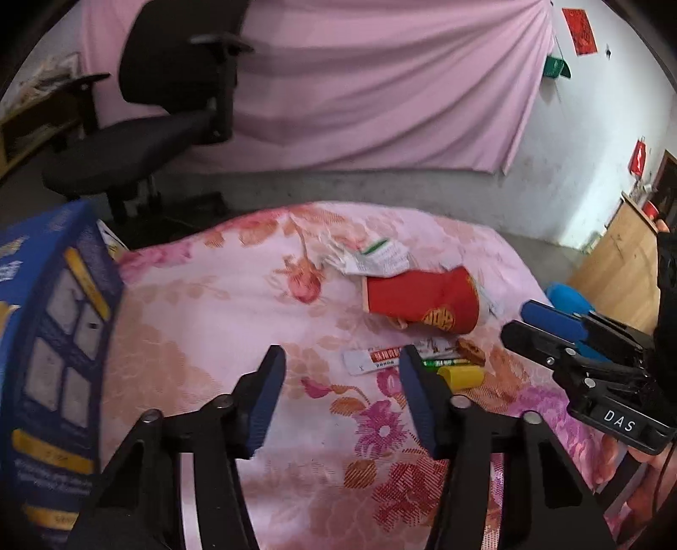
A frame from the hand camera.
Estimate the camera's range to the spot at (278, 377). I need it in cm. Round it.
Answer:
Roughly 10 centimetres
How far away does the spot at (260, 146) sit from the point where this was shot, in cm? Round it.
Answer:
Roughly 78 centimetres
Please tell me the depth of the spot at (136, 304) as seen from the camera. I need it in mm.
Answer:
Roughly 130 millimetres
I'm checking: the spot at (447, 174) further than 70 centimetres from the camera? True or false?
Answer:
True
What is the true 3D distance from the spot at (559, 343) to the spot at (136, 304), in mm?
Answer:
Roughly 248 millimetres
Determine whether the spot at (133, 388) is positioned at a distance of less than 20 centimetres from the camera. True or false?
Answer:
True
